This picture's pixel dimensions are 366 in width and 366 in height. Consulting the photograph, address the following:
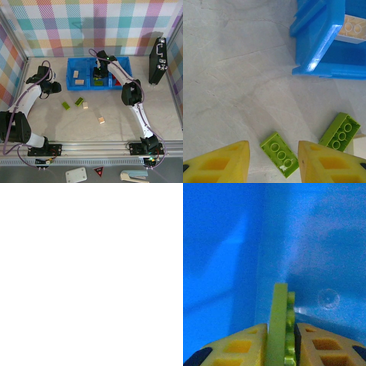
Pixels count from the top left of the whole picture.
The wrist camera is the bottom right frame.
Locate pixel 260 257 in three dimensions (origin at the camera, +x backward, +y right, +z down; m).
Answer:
(-0.130, -0.012, -0.015)

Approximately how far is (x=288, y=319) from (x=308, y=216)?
76mm

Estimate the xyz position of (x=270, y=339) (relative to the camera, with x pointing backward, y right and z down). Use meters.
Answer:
(-0.068, -0.002, 0.030)

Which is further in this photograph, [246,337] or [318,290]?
[318,290]

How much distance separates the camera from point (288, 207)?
115 millimetres

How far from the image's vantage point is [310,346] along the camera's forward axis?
62mm

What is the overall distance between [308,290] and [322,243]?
0.037 meters

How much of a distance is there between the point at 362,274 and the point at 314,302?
4.1 cm

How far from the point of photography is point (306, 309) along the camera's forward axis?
0.122m

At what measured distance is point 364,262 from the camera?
0.101 metres

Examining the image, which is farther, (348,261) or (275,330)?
(348,261)

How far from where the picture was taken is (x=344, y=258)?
0.105 m

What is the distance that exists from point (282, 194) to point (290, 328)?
9.8 centimetres

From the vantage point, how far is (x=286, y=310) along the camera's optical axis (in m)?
0.082

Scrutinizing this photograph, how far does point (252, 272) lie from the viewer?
12.5 centimetres

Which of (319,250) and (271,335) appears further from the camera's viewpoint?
(319,250)

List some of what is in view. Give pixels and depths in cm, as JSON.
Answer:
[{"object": "lime brick", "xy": [280, 328], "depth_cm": 7.3}]

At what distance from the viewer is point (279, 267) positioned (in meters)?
0.126
